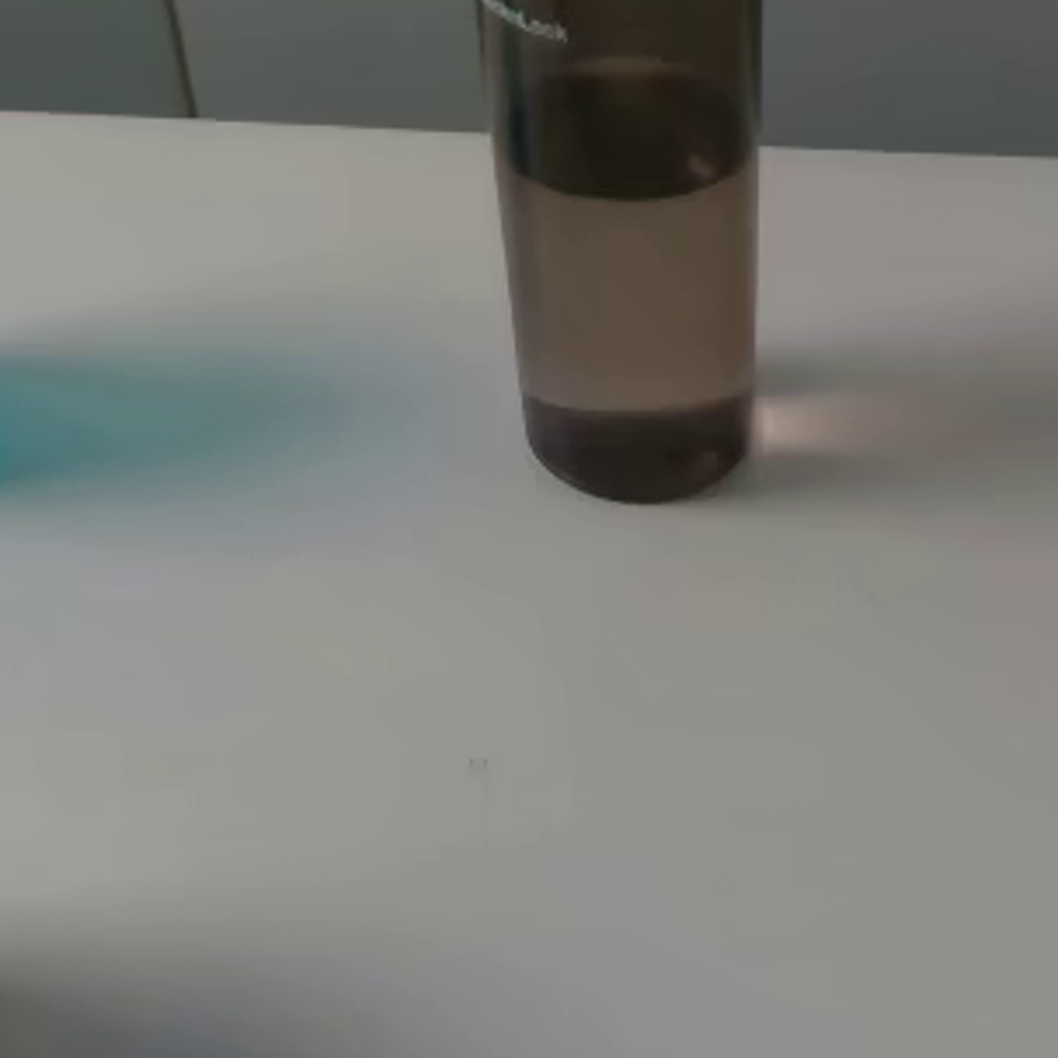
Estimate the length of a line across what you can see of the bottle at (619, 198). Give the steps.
Physical span ≈ 6.0 cm
Edges: (499, 198), (756, 198)
Apparent span = 756 − 499 = 257 px
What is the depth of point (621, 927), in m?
0.45
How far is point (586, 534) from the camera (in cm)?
53.8
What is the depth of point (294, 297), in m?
0.60
